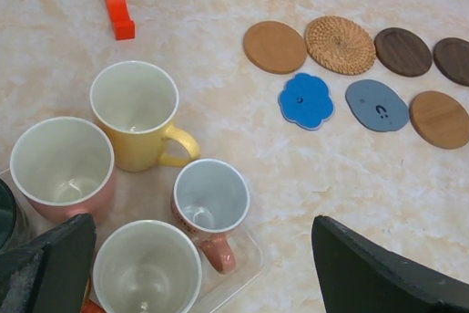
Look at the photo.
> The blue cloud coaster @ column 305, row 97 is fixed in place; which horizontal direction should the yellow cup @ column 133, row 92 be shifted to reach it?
Right
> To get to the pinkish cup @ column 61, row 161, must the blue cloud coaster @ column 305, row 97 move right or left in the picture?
Left
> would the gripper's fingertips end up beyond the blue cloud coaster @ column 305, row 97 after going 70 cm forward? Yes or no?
Yes
